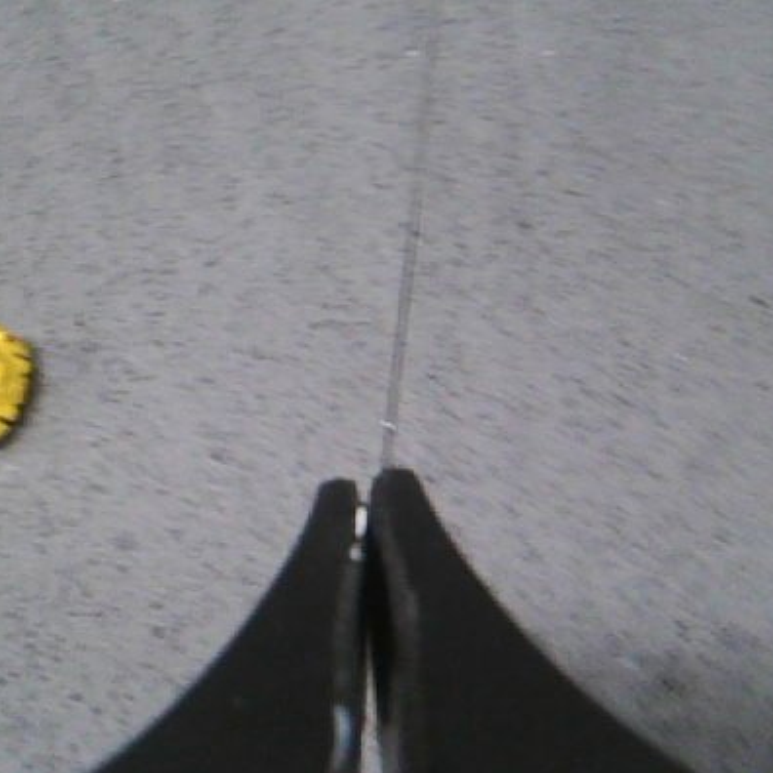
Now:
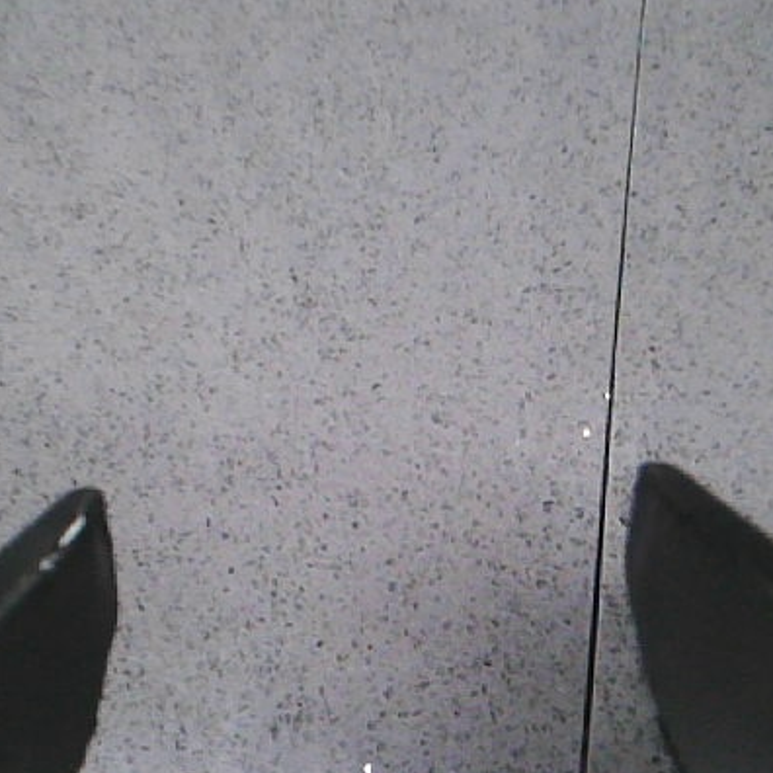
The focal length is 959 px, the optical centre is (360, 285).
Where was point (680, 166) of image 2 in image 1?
[464, 205]
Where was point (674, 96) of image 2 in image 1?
[460, 143]
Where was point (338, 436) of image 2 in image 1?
[110, 475]
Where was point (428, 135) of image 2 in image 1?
[225, 183]
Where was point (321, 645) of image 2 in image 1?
[70, 694]
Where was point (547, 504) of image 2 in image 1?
hidden
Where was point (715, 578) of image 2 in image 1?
on the gripper
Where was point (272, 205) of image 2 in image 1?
[64, 252]
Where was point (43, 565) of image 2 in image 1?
on the gripper
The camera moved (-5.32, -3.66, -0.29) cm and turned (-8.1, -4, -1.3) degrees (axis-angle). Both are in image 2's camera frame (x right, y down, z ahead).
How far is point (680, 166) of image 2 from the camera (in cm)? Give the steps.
Same point in image 1: (464, 205)
Lens distortion: small
Without the rotation = (464, 205) rotated by (8.1, 4, 1.3) degrees = (539, 68)
Disparity in x = 539 − 680 = -141 px
Pixels from centre = 539 − 360 = 179 px
Depth = (focal length × move right − pixels from centre × move ahead) / disparity = (959 × (-5.32) − 179 × (-0.29)) / (-141) = (-5101.88 − (-51.91)) / (-141) = -5049.97 / (-141) = 35.8 cm
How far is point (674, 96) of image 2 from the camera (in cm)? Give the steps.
Same point in image 1: (460, 143)
Lens distortion: small
Without the rotation = (460, 143) rotated by (8.1, 4, 1.3) degrees = (538, 1)
Disparity in x = 538 − 674 = -136 px
Pixels from centre = 538 − 360 = 178 px
Depth = (focal length × move right − pixels from centre × move ahead) / disparity = (959 × (-5.32) − 178 × (-0.29)) / (-136) = (-5101.88 − (-51.62)) / (-136) = -5050.26 / (-136) = 37.1 cm
